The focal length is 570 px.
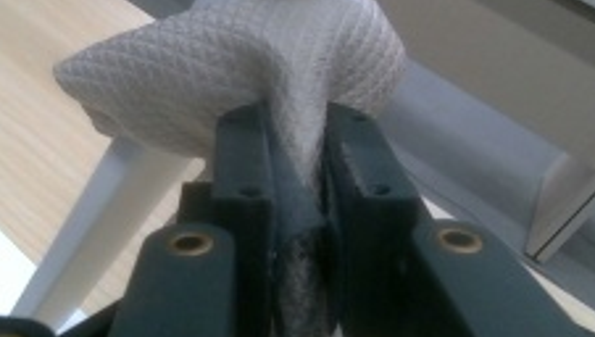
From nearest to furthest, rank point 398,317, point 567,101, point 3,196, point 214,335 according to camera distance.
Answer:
point 214,335 < point 398,317 < point 3,196 < point 567,101

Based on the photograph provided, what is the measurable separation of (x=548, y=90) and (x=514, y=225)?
50.2cm

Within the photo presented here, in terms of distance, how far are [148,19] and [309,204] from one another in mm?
551

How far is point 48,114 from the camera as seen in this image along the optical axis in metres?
0.419

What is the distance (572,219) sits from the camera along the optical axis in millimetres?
1710

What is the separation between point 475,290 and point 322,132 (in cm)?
3.9

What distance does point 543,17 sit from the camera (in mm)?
1486

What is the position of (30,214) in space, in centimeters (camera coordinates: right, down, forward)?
(-16.7, 2.9, 34.7)

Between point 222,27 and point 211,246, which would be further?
point 222,27

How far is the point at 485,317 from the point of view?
0.060 metres

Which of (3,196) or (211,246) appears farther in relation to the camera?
(3,196)

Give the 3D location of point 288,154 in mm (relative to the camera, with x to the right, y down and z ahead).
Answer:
(-2, -2, 91)

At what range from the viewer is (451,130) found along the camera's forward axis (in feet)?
7.351

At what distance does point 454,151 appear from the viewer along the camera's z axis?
211.3 cm

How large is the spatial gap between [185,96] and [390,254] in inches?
1.90

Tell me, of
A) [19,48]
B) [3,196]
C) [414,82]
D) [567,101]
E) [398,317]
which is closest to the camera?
[398,317]

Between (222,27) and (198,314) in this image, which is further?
(222,27)

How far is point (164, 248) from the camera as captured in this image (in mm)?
67

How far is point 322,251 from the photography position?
0.083 m

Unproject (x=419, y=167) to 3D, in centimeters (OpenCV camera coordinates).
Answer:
(39.4, -0.9, 193.1)

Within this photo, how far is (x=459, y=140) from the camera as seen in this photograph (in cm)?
220.4

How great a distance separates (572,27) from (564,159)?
73.9 cm

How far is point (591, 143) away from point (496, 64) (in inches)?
12.55
